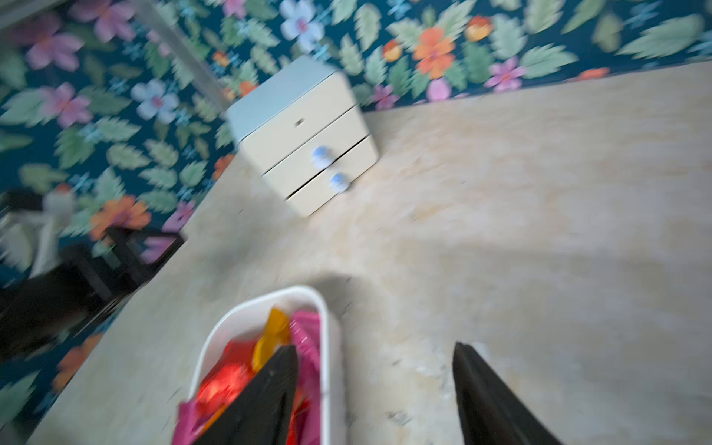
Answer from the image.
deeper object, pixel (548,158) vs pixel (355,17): pixel (355,17)
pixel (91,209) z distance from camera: 0.502 m
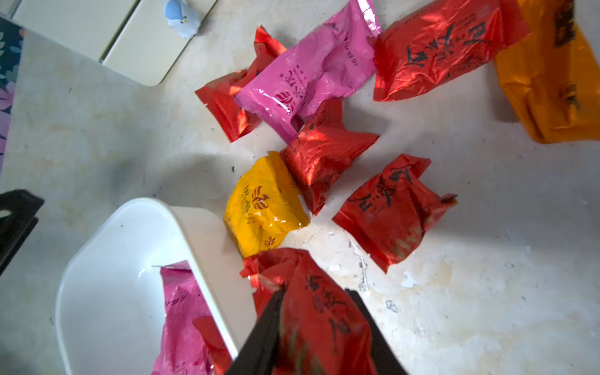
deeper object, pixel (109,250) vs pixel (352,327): pixel (109,250)
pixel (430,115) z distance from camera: 0.167 m
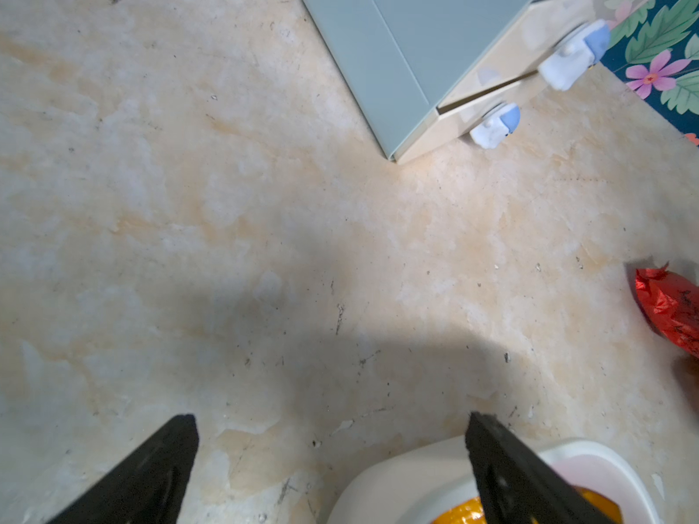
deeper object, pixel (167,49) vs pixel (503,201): pixel (503,201)
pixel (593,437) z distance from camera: 0.222 m
